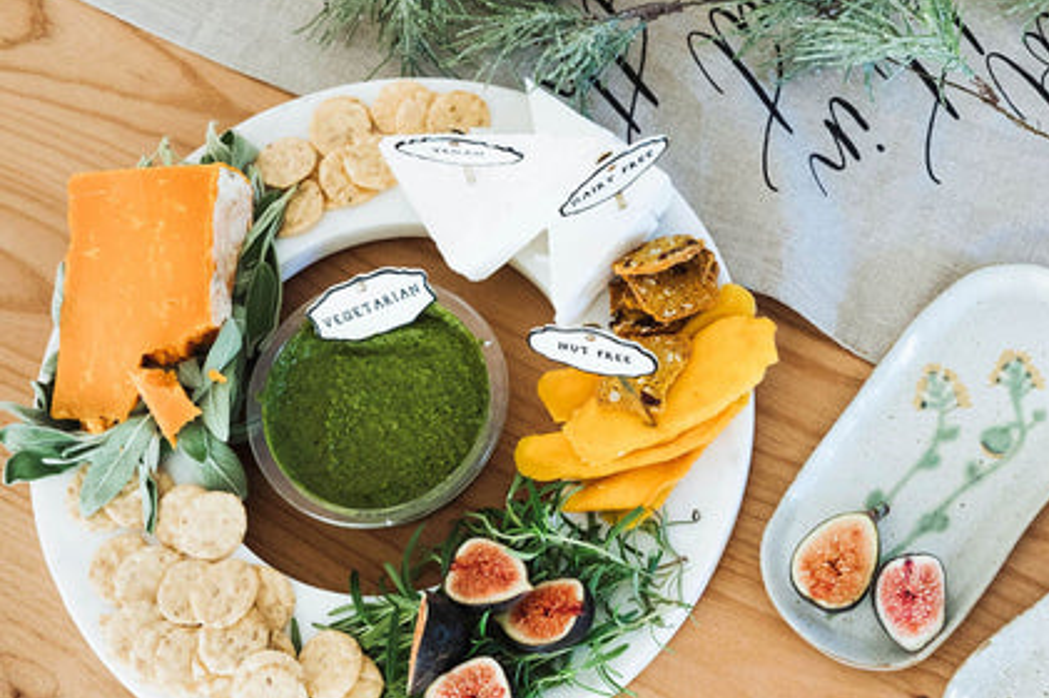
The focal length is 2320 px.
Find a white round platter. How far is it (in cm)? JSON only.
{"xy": [300, 253], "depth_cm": 97.4}
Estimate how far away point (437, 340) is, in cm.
95.7
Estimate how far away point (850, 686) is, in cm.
92.4
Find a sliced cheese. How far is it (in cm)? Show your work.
Pixel: (143, 277)
Edge pixels: (75, 417), (200, 163)
Size in pixels = sqrt((200 - 75)^2 + (417 - 163)^2) = 283 px
Physical size: about 11.3 cm
Depth = focal length * physical size / size in pixels = 2320 * 11.3 / 283 = 92.6 cm
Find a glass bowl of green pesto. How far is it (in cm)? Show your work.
Pixel: (377, 412)
Edge pixels: (252, 449), (507, 375)
Size in pixels = sqrt((507 - 252)^2 + (449 - 375)^2) = 266 px
Physical size: about 10.8 cm
Depth = focal length * physical size / size in pixels = 2320 * 10.8 / 266 = 94.2 cm
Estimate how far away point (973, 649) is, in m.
0.929
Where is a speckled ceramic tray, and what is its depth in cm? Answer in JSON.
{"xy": [953, 447], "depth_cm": 96.2}
